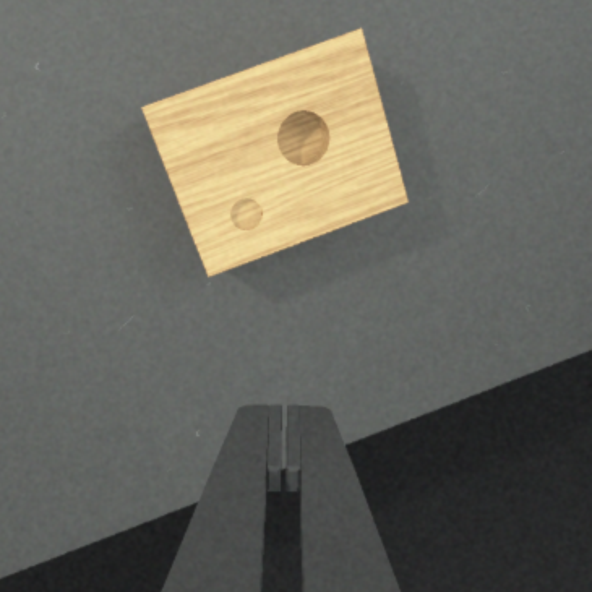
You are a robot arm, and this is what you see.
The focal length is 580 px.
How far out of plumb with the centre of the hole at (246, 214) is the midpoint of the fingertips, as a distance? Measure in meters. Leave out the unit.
0.017
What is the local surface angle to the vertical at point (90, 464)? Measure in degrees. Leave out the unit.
90
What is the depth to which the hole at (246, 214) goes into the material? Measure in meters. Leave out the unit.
0.004
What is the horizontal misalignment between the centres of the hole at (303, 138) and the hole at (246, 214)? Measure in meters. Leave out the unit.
0.046
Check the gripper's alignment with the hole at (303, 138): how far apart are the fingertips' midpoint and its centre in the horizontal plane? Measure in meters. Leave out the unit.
0.062
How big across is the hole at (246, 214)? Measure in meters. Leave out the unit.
0.016
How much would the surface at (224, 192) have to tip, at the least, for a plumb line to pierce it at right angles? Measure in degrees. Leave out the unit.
0
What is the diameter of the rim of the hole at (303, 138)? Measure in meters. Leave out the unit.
0.026
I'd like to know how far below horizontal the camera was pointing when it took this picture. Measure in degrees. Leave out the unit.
72
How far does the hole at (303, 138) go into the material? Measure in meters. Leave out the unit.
0.016
